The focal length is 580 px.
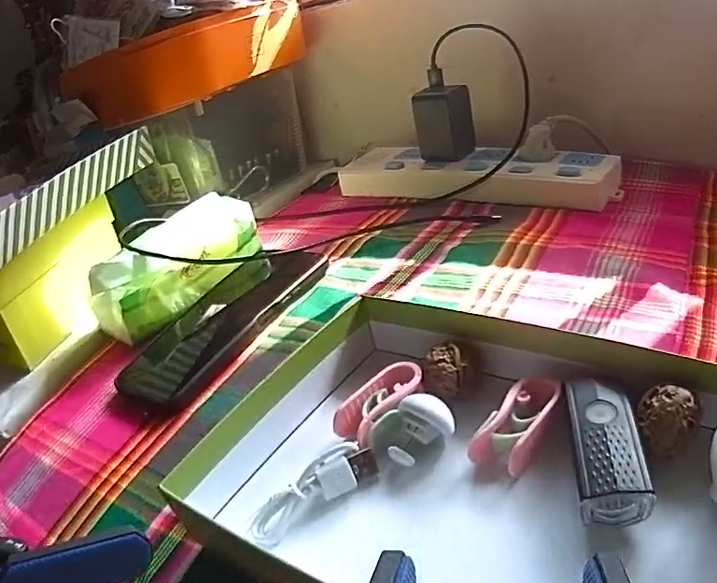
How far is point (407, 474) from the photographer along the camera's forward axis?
9.16 inches

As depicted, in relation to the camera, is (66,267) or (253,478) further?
(66,267)

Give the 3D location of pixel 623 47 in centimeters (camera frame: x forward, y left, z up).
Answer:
(46.4, -22.6, 24.1)

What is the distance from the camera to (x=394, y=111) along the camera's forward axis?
632mm

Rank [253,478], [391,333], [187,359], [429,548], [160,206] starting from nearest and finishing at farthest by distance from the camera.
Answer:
1. [429,548]
2. [253,478]
3. [391,333]
4. [187,359]
5. [160,206]

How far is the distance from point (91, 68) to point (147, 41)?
10.5 centimetres

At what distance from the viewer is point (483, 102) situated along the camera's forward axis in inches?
22.43

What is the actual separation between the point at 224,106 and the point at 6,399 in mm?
349

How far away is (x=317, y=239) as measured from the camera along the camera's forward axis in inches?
18.95

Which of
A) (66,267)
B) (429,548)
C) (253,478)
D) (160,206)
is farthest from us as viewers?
(160,206)

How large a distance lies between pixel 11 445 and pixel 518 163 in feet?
1.484

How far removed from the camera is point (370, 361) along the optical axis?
1.017ft

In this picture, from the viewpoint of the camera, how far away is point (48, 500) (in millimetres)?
290

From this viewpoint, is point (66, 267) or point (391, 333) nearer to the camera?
point (391, 333)

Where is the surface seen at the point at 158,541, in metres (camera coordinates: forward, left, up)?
(0.239, 0.099, -0.108)

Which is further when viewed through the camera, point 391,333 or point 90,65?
point 90,65

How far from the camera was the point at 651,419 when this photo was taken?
193mm

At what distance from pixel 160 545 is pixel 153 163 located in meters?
0.465

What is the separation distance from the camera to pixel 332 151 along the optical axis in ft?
2.314

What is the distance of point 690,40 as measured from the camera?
1.392ft

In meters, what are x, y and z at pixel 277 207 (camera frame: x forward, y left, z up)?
(0.590, 0.085, 0.088)

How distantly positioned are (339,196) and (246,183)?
0.120 m

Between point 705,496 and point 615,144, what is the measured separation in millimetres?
418
